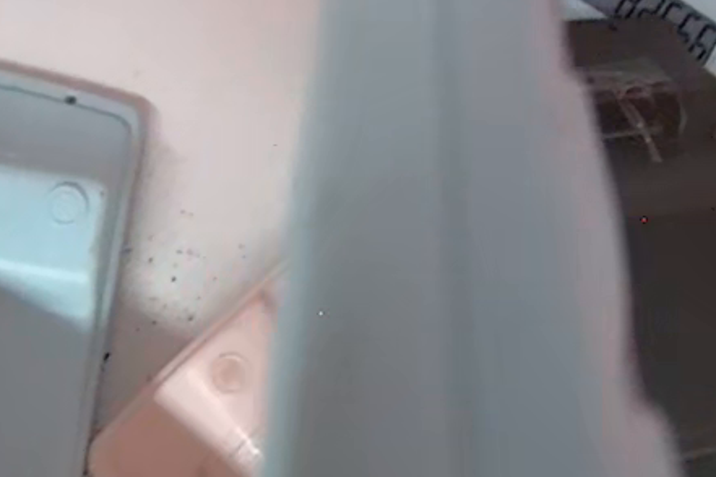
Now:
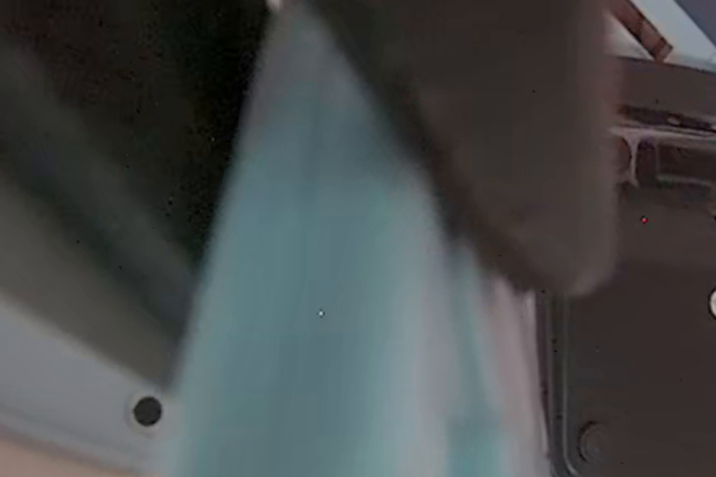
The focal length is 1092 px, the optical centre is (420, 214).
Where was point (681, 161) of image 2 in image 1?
hidden
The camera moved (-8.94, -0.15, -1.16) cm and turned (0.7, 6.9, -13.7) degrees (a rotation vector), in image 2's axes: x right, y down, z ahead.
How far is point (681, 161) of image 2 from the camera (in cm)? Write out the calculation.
Same point in image 1: hidden, so can't triangulate
Depth: about 35.2 cm
